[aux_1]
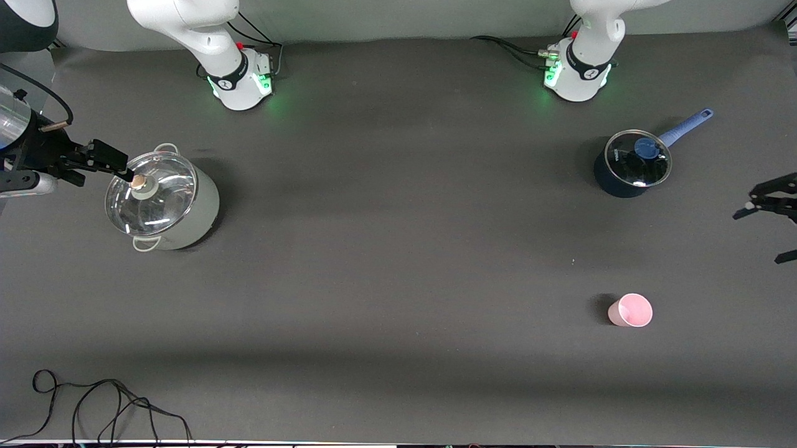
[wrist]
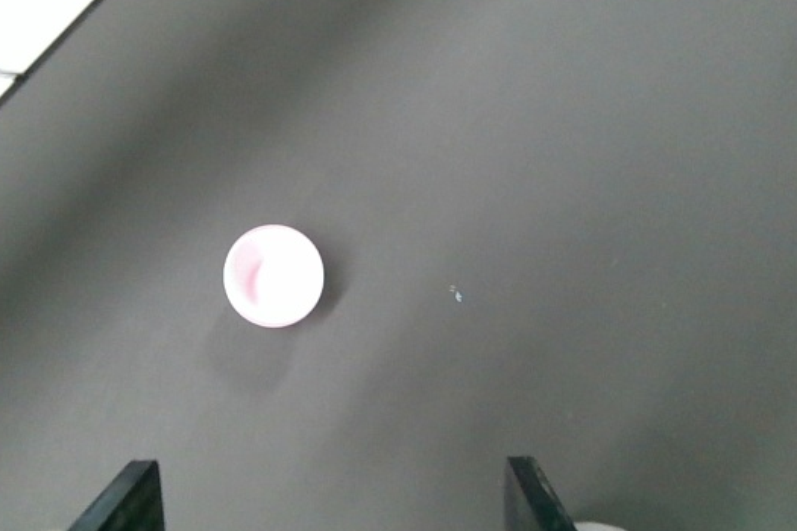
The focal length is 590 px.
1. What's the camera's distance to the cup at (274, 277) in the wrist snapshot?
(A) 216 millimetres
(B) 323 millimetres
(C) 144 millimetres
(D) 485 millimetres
D
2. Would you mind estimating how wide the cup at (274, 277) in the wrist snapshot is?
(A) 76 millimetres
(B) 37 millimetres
A
